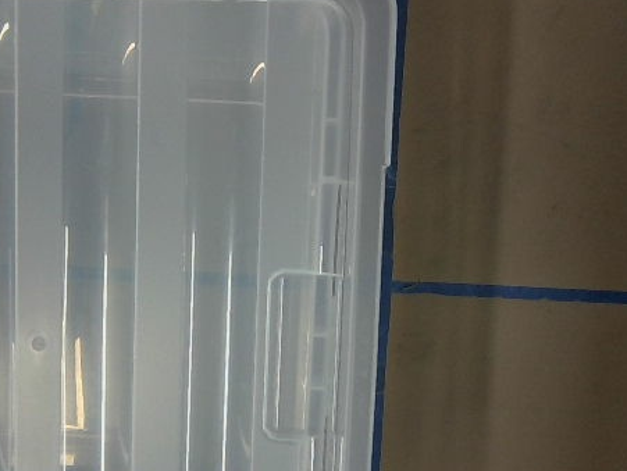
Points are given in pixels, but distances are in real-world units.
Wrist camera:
Measured point to point, the spot at pixel column 597, row 259 and the spot at pixel column 471, row 47 are 18 centimeters apart.
The spot at pixel column 574, row 22 has a depth from the camera of 48 centimeters.
The vector from the spot at pixel column 501, row 384 to the spot at pixel column 574, row 22 has a length of 27 centimeters.
From where the picture was taken, the spot at pixel column 471, row 47 is about 48 centimeters away.
Relative to the camera, the spot at pixel column 501, row 384 sits at a depth of 49 centimeters.
